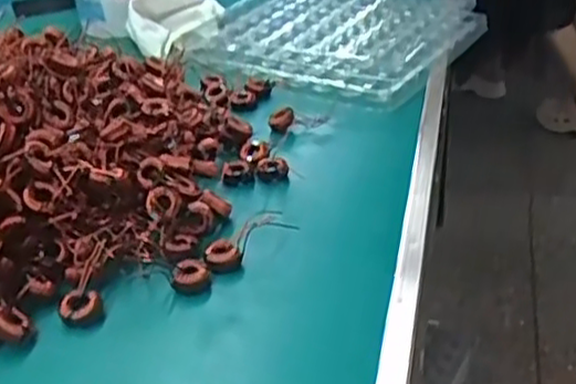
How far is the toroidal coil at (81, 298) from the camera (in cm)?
52.2
